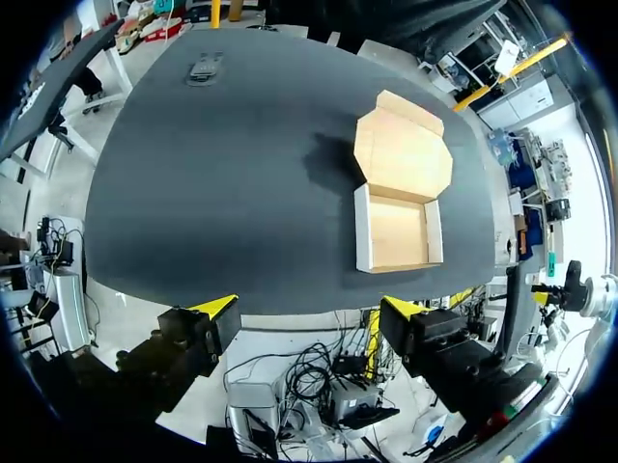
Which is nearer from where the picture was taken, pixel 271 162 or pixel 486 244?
pixel 271 162

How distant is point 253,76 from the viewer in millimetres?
336

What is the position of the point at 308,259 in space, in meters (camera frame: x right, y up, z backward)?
(-0.003, -0.052, -0.319)

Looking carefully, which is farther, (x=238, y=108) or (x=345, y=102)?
(x=345, y=102)

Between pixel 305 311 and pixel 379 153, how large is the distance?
286 millimetres

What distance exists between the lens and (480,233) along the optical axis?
0.505 m

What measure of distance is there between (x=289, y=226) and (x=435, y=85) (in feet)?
10.590

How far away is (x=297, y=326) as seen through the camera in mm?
1005

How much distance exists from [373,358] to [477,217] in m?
1.085

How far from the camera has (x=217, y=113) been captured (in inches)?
11.96

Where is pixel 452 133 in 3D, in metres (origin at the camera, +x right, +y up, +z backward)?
(0.500, 0.329, -0.537)

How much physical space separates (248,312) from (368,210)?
0.804ft

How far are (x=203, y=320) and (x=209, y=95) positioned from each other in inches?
15.97

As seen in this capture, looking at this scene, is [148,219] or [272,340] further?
[272,340]

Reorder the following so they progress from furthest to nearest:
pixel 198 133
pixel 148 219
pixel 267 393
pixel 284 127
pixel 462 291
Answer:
pixel 267 393
pixel 462 291
pixel 284 127
pixel 198 133
pixel 148 219

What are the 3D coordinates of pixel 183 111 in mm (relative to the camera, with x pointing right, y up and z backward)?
(-237, 217, -283)

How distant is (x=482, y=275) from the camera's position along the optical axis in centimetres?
49.0

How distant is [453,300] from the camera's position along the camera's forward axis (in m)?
1.386

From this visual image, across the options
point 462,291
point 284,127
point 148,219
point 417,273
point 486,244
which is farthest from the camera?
point 486,244

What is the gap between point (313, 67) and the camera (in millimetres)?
389

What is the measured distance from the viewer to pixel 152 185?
254mm

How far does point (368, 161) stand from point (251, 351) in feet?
3.214

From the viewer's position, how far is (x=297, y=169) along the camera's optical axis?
33.5cm
